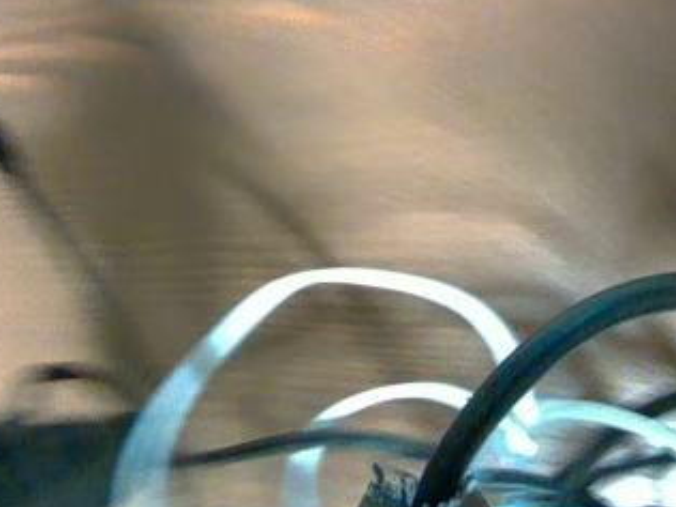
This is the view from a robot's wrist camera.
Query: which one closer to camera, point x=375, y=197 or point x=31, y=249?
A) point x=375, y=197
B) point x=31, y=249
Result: A
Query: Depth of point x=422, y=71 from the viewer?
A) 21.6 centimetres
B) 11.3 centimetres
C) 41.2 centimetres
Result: A
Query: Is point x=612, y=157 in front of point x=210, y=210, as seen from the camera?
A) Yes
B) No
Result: A
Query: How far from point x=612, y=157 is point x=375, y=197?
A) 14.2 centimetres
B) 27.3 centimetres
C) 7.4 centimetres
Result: C
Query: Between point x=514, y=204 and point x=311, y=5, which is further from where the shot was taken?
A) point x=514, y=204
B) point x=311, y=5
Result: B
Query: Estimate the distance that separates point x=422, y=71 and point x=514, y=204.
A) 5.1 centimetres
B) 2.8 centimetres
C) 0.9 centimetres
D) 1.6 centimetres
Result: A
